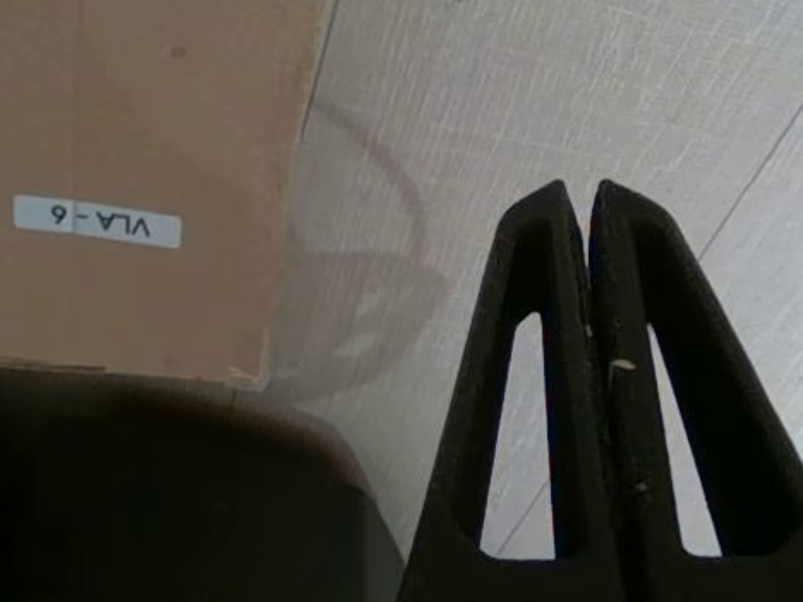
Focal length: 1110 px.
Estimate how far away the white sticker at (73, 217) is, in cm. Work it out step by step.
True span ≈ 4.1 cm
Edges: (14, 210), (181, 232)
Span in the image = √((181 - 14)² + (232 - 210)²) = 168 px
Depth = focal length · true span / span in the image = 1110 · 4.1 / 168 = 27.1 cm
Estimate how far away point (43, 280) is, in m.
0.29
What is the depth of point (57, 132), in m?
0.26
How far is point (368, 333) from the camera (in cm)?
57.6
